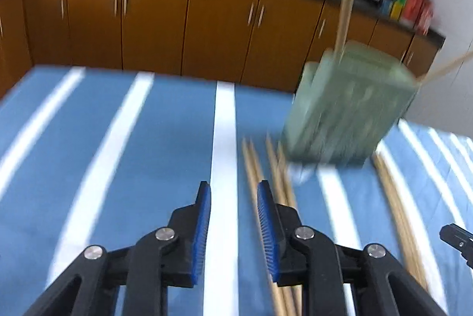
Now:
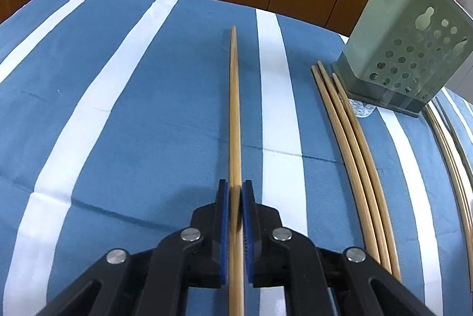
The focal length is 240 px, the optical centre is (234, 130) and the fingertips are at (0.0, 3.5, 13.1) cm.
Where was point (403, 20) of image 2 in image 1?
[326, 96]
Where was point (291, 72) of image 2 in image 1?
[238, 151]
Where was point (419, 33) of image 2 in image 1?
[344, 104]
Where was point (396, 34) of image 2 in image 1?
[323, 107]
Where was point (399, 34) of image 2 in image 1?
[325, 107]
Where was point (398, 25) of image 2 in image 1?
[323, 100]
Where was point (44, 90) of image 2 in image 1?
[53, 170]
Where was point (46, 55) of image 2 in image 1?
[49, 139]
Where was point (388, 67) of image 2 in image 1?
[320, 135]
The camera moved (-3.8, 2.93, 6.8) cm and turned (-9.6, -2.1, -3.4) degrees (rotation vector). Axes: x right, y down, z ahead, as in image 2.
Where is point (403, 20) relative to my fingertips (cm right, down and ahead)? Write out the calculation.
Match in image 1: (326, 96)
Lens distortion: too large to triangulate
Depth ≈ 14.4 cm
Right of the camera ≈ 13.7 cm
Down from the camera ≈ -8.9 cm
Offset = (right, down, depth) − fingertips = (13.7, -8.9, 14.4) − (0.0, 3.5, 13.1) = (13.7, -12.4, 1.3) cm
Between the fingers? no
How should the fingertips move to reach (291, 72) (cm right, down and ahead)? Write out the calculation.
Match in image 1: (238, 151)
Lens distortion: too large to triangulate
Depth ≈ 21.6 cm
Right of the camera ≈ 5.3 cm
Down from the camera ≈ -5.5 cm
Offset = (right, down, depth) − fingertips = (5.3, -5.5, 21.6) − (0.0, 3.5, 13.1) = (5.3, -9.0, 8.5) cm
Between the fingers? no
